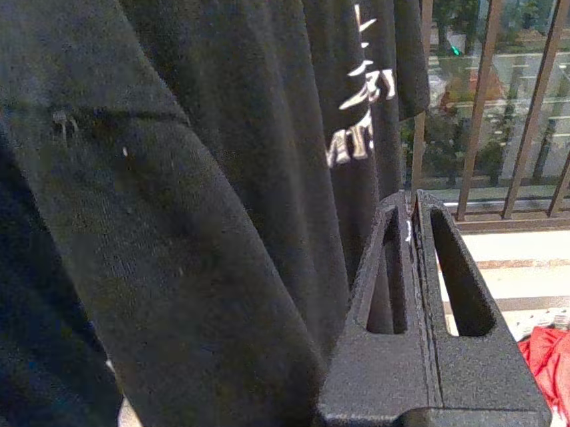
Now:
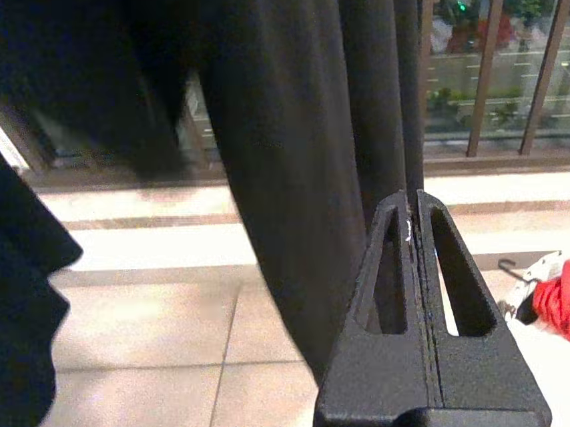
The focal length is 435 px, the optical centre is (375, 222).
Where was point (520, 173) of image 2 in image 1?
[503, 231]
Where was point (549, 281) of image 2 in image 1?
[522, 342]
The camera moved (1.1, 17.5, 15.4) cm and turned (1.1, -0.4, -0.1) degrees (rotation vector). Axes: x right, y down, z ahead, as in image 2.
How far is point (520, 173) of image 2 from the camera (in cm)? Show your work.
In image 1: (503, 231)
Lens distortion: small
Corrected for the turn = (503, 231) rotated by (-1.1, 0.4, 0.1) degrees = (506, 240)
Parallax in y = 240 - 173 = 67 px
Pixels from centre = 240 - 222 = 18 px
Depth = (focal length * move down - pixels from centre * move ahead) / parallax = (435 * 17.5 - 18 * 15.4) / 67 = (7612.5 - 277.2) / 67 = 7335.3 / 67 = 109.5 cm
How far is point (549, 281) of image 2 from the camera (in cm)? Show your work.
In image 1: (522, 342)
Lens distortion: small
Corrected for the turn = (522, 342) rotated by (-1.1, 0.4, 0.1) degrees = (526, 352)
Parallax in y = 352 - 281 = 71 px
Pixels from centre = 352 - 222 = 130 px
Depth = (focal length * move down - pixels from centre * move ahead) / parallax = (435 * 17.5 - 130 * 15.4) / 71 = (7612.5 - 2002) / 71 = 5610.5 / 71 = 79.0 cm
